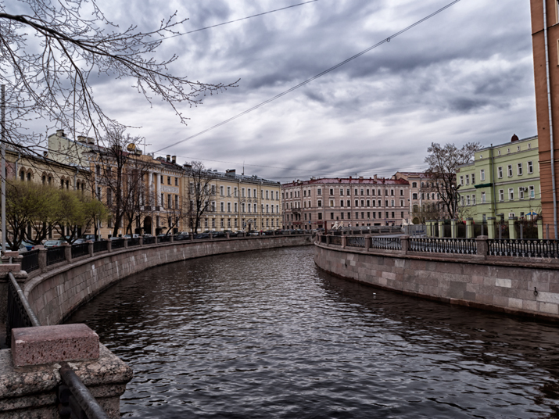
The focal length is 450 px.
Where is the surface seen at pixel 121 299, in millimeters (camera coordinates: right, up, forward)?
(-7216, -4129, 20834)

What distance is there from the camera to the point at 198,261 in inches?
1674

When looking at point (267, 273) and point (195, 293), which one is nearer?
point (195, 293)

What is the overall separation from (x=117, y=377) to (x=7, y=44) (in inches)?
209

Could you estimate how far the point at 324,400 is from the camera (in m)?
8.66

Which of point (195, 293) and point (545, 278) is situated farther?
point (195, 293)

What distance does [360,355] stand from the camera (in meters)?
11.4

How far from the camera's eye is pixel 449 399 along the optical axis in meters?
8.64

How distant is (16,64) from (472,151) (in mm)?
50676

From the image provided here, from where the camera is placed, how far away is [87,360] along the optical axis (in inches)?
127

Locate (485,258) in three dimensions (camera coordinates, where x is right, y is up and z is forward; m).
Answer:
(7.54, -1.79, 16.42)

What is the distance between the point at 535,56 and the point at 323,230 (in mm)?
30200

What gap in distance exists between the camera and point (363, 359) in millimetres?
11036

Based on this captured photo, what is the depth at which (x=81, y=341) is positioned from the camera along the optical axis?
3.21m

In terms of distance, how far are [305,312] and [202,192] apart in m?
48.9

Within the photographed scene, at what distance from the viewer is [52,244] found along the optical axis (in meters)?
34.4

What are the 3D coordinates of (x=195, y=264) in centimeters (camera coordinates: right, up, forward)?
(-725, -474, 3901)

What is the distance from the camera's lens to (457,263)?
17.5 metres

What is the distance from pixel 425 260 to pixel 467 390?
1060 centimetres

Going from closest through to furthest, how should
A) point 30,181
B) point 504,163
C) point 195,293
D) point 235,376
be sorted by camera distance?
1. point 235,376
2. point 195,293
3. point 30,181
4. point 504,163

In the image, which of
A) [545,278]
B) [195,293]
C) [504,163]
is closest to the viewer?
[545,278]

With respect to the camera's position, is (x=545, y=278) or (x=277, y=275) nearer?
(x=545, y=278)

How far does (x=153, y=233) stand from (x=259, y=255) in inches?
771
